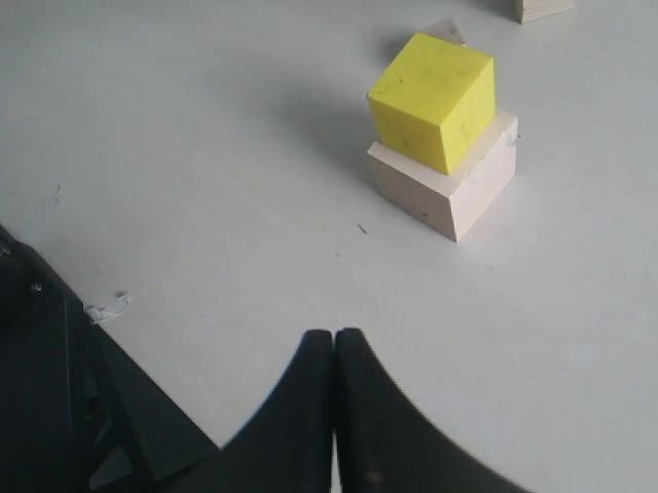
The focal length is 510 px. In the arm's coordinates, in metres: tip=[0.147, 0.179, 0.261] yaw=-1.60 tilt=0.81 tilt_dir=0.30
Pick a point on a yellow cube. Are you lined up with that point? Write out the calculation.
Yellow cube: at (433, 100)
Going straight down, the gripper lands at: (445, 418)
Error right in the image ≈ 0.019 m, ignoring height (the point only appears left of the landing spot because of the viewpoint)
Error up in the image ≈ 0.184 m
Image right, in the arm's axes = (cos(yaw), sin(yaw)) = (cos(-1.60), sin(-1.60)) = (-0.029, -1.000)
Image up, in the arm's axes = (-sin(yaw), cos(yaw)) = (1.000, -0.029)
Move = error right · image right + error up · image up = 0.019 · (-0.029, -1.000) + 0.184 · (1.000, -0.029) = (0.183, -0.024) m
New position = tip + move = (0.147, 0.179) + (0.183, -0.024) = (0.330, 0.155) m
Distance to move = √(0.183² + (-0.024)²) = 0.185 m
Lined up (within 0.02 m)? 0.185 ≥ 0.02, so no
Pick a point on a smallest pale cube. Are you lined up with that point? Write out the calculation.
Smallest pale cube: at (448, 202)
Going straight down, the gripper lands at: (445, 418)
Error right in the image ≈ 0.019 m
Error up in the image ≈ 0.142 m
Image right, in the arm's axes = (cos(yaw), sin(yaw)) = (cos(-1.60), sin(-1.60)) = (-0.029, -1.000)
Image up, in the arm's axes = (-sin(yaw), cos(yaw)) = (1.000, -0.029)
Move = error right · image right + error up · image up = 0.019 · (-0.029, -1.000) + 0.142 · (1.000, -0.029) = (0.141, -0.023) m
New position = tip + move = (0.147, 0.179) + (0.141, -0.023) = (0.288, 0.156) m
Distance to move = √(0.141² + (-0.023)²) = 0.143 m
Lined up (within 0.02 m)? 0.143 ≥ 0.02, so no
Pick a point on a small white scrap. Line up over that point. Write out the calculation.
Small white scrap: at (117, 307)
Going straight down, the gripper lands at: (445, 418)
Error right in the image ≈ -0.306 m
Error up in the image ≈ 0.102 m
Image right, in the arm's axes = (cos(yaw), sin(yaw)) = (cos(-1.60), sin(-1.60)) = (-0.029, -1.000)
Image up, in the arm's axes = (-sin(yaw), cos(yaw)) = (1.000, -0.029)
Move = error right · image right + error up · image up = -0.306 · (-0.029, -1.000) + 0.102 · (1.000, -0.029) = (0.111, 0.303) m
New position = tip + move = (0.147, 0.179) + (0.111, 0.303) = (0.258, 0.482) m
Distance to move = √(0.111² + 0.303²) = 0.323 m
Lined up to begin with (within 0.02 m)? 0.323 ≥ 0.02, so no
